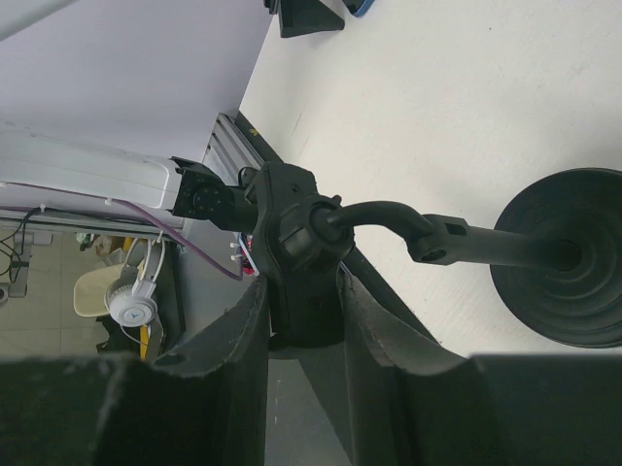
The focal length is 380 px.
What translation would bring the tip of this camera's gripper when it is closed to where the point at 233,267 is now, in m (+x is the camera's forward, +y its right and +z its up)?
(0.500, -0.133, -0.033)

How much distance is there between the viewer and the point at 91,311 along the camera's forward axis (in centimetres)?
218.0

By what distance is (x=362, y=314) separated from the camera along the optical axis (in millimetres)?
101

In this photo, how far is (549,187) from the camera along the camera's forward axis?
247 mm

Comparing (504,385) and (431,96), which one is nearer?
(504,385)

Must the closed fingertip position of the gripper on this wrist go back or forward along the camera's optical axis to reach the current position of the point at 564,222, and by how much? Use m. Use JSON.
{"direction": "forward", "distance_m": 0.087}

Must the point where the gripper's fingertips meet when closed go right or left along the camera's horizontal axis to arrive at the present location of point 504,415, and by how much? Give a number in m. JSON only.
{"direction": "right", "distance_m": 0.017}

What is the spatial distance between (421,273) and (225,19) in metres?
0.548

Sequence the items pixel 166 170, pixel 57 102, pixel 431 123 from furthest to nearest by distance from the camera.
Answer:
pixel 57 102, pixel 166 170, pixel 431 123

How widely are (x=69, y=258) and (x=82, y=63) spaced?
275.6 cm

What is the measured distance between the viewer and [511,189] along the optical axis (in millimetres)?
289

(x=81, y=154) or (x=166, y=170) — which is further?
(x=166, y=170)

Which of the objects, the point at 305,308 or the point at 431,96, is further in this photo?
the point at 431,96

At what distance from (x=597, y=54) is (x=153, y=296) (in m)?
0.862

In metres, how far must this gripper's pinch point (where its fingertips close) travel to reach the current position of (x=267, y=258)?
0.024

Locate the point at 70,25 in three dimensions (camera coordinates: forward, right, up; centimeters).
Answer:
(55.4, -35.6, 31.3)

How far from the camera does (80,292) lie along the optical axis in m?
2.248

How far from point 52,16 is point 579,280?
70.5 centimetres

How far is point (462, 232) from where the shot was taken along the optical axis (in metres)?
0.161

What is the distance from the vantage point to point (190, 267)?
0.811 m

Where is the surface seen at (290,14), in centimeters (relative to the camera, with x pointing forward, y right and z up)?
(46.1, -2.7, 27.4)

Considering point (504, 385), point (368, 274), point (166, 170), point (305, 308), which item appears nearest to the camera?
point (504, 385)

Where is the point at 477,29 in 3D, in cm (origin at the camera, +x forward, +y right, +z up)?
(32.7, 14.4, 18.2)

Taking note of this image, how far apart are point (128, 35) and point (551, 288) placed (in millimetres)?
668

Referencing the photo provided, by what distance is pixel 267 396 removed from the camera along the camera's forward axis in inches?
4.09

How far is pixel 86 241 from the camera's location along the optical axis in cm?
276.6

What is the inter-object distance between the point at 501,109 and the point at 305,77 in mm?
310
